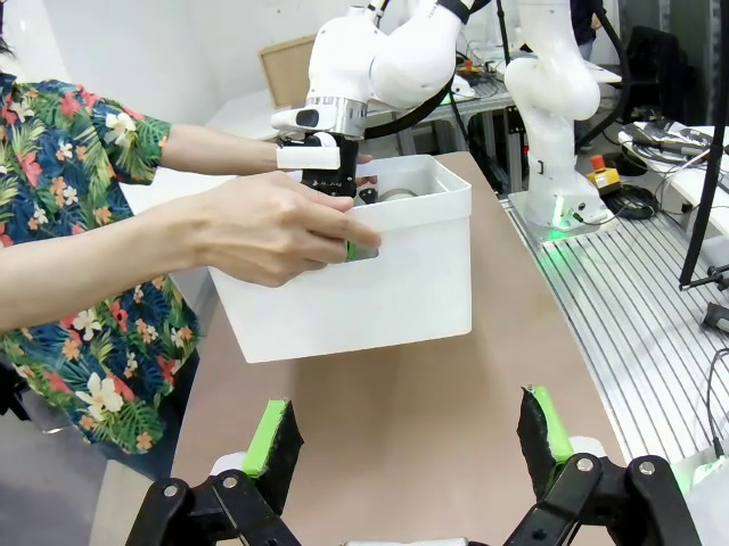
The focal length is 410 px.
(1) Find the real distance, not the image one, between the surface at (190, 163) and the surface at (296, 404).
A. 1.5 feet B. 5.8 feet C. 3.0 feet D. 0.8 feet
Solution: A. 1.5 feet
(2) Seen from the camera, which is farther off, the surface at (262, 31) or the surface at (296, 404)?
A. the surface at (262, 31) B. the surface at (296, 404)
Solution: A. the surface at (262, 31)
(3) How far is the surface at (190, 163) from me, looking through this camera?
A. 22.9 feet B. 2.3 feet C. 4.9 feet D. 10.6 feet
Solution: B. 2.3 feet
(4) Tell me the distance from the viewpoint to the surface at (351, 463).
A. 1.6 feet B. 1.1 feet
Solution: A. 1.6 feet
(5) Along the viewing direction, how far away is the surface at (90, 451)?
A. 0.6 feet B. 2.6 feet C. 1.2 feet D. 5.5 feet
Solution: D. 5.5 feet
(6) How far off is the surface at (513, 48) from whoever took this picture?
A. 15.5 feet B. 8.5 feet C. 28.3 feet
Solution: B. 8.5 feet
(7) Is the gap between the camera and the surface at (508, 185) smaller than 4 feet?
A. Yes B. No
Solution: B. No
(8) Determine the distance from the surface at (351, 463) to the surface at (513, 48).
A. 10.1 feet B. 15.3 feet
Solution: A. 10.1 feet
